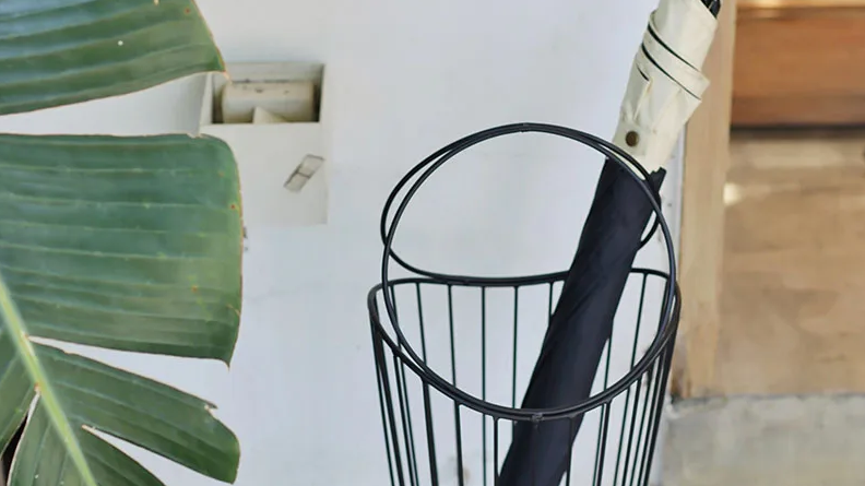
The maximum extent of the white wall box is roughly 0.16 metres.
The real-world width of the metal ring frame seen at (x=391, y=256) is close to 0.25 metres.
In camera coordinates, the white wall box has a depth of 1.59 metres.
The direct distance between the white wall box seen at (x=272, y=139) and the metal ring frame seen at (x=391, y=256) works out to 0.22 metres.
